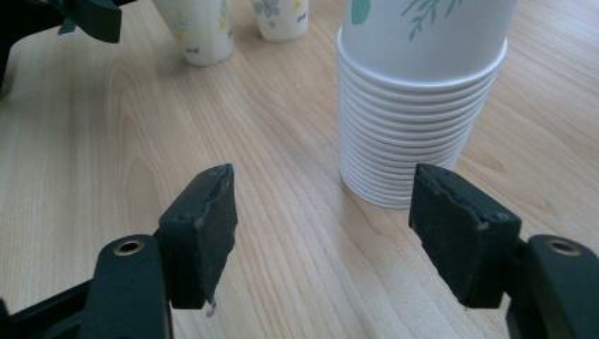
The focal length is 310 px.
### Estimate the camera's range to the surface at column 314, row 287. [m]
Approximately 0.17m

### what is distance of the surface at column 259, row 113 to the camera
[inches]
Approximately 10in

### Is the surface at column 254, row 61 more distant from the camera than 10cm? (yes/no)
Yes

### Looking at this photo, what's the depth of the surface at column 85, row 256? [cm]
Approximately 20cm

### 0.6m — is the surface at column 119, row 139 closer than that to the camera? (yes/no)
Yes

